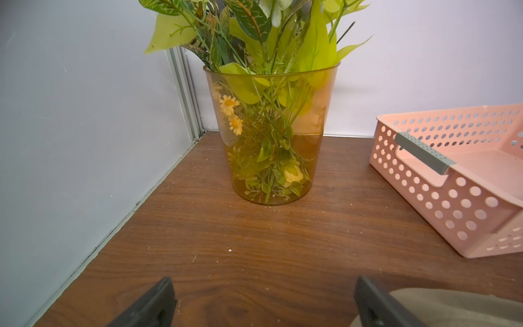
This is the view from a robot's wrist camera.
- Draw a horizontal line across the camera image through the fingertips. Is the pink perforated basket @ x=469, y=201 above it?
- Yes
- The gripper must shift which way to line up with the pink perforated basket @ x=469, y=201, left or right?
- Right
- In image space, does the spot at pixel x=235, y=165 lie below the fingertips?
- No
